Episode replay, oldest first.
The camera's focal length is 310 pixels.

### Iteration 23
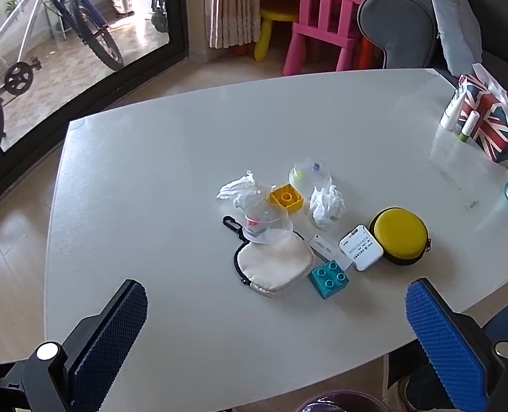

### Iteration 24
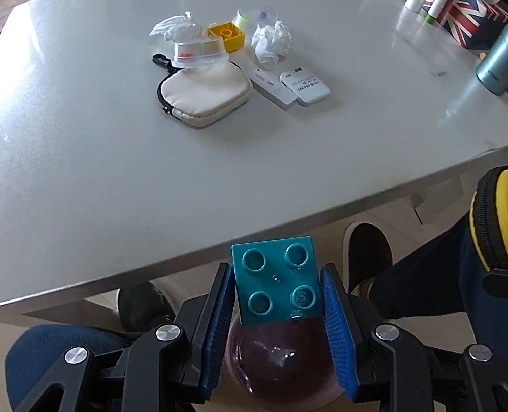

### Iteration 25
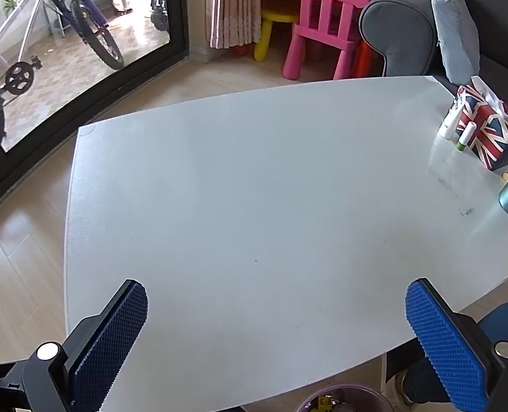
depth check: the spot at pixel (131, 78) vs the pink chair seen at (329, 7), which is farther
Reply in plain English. The spot at pixel (131, 78) is deeper.
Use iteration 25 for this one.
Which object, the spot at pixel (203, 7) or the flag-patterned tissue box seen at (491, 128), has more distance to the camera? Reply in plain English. The spot at pixel (203, 7) sits farther back.
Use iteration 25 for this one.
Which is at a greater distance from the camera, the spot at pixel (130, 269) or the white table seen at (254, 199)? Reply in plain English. The more distant is the white table seen at (254, 199).
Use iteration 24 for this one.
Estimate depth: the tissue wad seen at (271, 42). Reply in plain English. About 1.0 feet from the camera.
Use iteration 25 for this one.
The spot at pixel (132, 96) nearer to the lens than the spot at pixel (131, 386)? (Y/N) N.
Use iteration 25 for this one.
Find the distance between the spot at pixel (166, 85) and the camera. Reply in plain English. Estimated at 4.7 feet.
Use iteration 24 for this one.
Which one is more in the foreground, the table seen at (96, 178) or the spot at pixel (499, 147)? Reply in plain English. the table seen at (96, 178)
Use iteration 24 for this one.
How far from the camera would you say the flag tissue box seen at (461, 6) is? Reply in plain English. Approximately 1.2 feet.
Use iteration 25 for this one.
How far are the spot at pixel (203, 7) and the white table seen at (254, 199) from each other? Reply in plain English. About 4.3 feet apart.
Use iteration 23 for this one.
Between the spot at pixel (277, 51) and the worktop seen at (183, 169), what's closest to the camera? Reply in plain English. The worktop seen at (183, 169).
